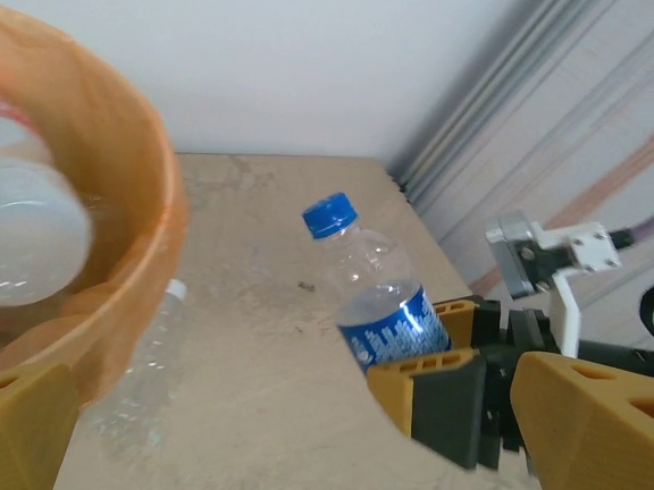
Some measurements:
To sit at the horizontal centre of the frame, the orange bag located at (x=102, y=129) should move right.
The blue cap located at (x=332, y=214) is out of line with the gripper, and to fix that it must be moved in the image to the left.
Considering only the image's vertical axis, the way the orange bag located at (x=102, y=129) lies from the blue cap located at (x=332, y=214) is up.
